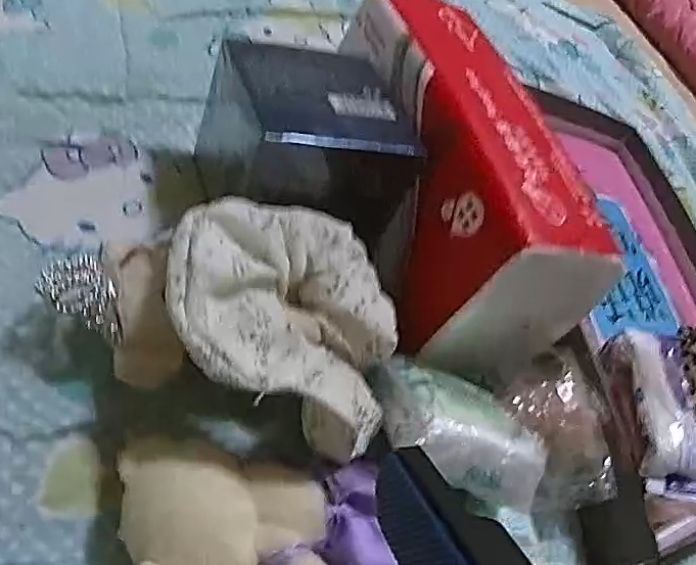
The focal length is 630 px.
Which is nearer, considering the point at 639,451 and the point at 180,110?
the point at 639,451

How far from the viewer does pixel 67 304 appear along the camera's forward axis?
0.180m

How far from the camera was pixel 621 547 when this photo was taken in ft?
0.832

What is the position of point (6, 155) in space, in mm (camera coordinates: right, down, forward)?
(-142, -56, 234)

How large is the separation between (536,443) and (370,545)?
0.215 ft

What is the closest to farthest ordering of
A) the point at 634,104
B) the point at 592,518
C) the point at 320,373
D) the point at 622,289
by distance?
the point at 320,373, the point at 592,518, the point at 622,289, the point at 634,104

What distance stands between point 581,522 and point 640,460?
1.72 inches

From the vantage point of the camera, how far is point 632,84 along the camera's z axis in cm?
66.2

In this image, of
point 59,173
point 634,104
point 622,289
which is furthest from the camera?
point 634,104

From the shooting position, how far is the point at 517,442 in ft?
0.651

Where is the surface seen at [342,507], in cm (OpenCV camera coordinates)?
(0.1, 6.8, 18.4)

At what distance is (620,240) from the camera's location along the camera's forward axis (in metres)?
0.425

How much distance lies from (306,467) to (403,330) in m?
0.096

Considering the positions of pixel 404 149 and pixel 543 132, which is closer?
pixel 404 149

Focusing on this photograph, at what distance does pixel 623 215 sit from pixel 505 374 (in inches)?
9.63

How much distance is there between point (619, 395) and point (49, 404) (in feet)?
0.809

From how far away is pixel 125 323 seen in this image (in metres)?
0.183

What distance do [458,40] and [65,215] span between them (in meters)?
0.205

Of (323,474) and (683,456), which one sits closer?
(323,474)

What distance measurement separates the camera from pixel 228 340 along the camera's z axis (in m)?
0.174

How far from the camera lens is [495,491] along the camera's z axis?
0.195m

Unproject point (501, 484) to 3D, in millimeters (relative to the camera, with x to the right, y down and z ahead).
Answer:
(53, 64, 195)

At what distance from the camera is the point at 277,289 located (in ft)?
0.651
